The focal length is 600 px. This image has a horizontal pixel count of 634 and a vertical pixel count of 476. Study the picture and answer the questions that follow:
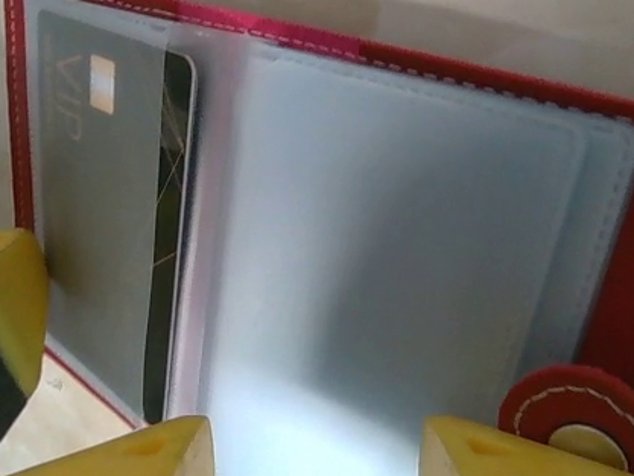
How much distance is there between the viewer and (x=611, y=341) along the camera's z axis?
82mm

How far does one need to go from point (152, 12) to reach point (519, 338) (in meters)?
0.092

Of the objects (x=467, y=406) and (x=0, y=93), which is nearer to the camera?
(x=467, y=406)

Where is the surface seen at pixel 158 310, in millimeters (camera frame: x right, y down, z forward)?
(-35, 16, 132)

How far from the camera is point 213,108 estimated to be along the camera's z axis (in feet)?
0.370

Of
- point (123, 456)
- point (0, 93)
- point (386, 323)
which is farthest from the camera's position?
point (0, 93)

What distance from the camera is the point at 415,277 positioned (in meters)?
0.095

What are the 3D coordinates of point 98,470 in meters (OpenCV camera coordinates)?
(-0.027, 0.028, 0.073)

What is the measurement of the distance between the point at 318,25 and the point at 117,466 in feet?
0.255

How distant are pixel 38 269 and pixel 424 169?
10.4cm

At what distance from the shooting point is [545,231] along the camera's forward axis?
84 millimetres

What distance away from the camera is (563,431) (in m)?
0.082

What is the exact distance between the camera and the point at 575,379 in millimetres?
80

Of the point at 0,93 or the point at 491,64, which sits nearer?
the point at 491,64

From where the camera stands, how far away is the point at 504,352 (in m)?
0.090

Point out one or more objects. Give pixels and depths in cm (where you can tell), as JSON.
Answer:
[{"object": "clear sleeve", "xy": [391, 304]}, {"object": "dark VIP card", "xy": [117, 213], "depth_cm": 13.4}]

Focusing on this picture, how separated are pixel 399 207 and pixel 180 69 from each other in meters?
0.052

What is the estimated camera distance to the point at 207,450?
0.092 metres
